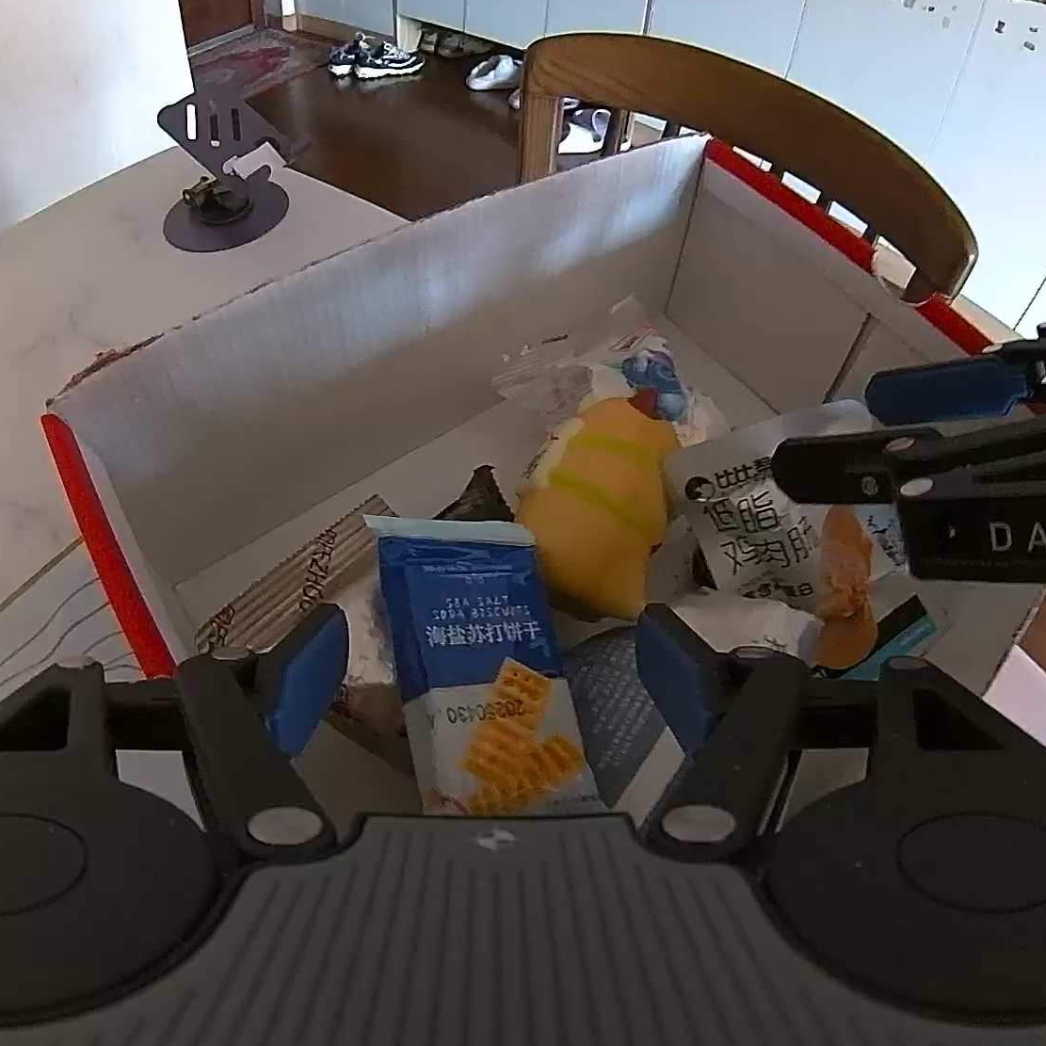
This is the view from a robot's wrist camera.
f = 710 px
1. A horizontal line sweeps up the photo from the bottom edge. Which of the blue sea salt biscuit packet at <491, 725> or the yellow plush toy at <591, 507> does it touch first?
the blue sea salt biscuit packet
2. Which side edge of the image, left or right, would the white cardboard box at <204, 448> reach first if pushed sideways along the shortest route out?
left
